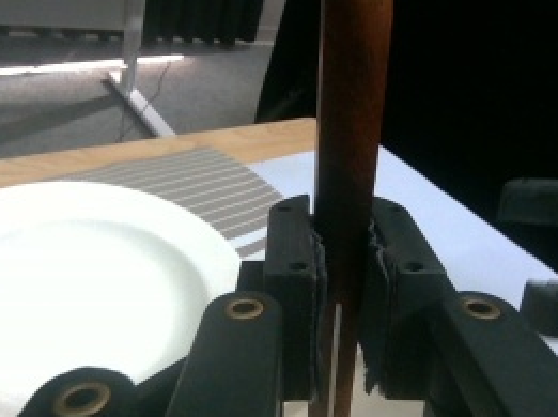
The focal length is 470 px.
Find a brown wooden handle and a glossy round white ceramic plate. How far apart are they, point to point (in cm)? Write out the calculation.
Brown wooden handle: at (355, 43), depth ≈ 7.6 cm
Glossy round white ceramic plate: at (52, 279), depth ≈ 30.6 cm
Difference in the image plane ≈ 18.2 cm
Depth difference = 30.6 − 7.6 = 23.0 cm
Distance = √(difference in the image plane² + depth difference²) = √(18.2² + 23.0²) = 29.3 cm
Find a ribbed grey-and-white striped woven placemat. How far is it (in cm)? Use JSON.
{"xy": [195, 178], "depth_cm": 45.8}
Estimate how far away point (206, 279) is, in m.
0.321
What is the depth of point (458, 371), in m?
0.064
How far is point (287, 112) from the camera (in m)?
1.556
